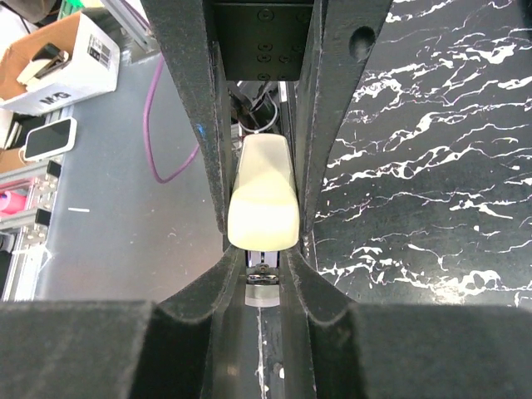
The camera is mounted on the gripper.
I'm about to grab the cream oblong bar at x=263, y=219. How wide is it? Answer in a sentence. Width-wise, the cream oblong bar at x=263, y=219 comes in at 2.5 cm.
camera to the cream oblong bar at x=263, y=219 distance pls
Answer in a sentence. The depth of the cream oblong bar at x=263, y=219 is 12.2 cm.
